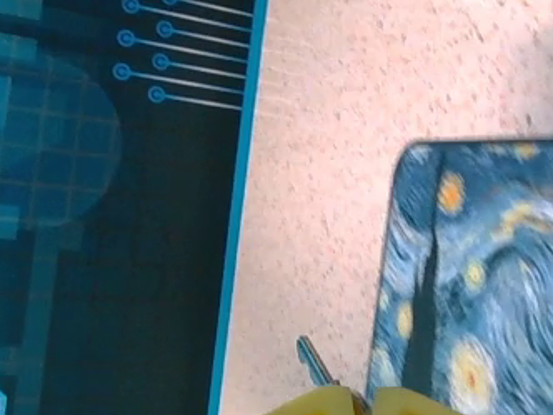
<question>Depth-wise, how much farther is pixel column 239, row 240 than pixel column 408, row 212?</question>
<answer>In this image, pixel column 239, row 240 is behind pixel column 408, row 212 by roughly 52.5 centimetres.</answer>
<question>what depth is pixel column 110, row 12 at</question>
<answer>The distance between the lens and pixel column 110, row 12 is 71.2 centimetres.</answer>
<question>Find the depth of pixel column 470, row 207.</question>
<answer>Relative to the camera, pixel column 470, row 207 sits at a depth of 18.7 centimetres.</answer>
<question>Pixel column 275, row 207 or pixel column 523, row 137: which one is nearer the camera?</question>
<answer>Of the two, pixel column 275, row 207 and pixel column 523, row 137, the one nearest the camera is pixel column 523, row 137.</answer>
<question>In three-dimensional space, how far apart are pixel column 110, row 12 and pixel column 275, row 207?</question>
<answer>Straight-line distance, pixel column 110, row 12 to pixel column 275, row 207: 30.0 centimetres.</answer>
